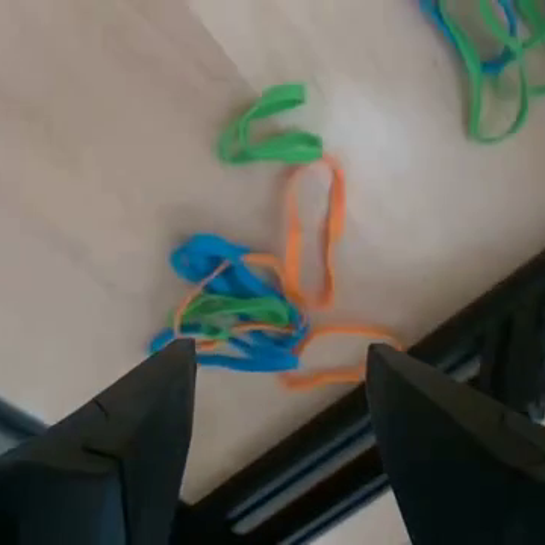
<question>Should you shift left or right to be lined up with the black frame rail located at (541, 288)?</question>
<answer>right</answer>
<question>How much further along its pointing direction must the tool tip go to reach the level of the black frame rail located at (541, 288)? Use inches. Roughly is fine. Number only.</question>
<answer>5</answer>
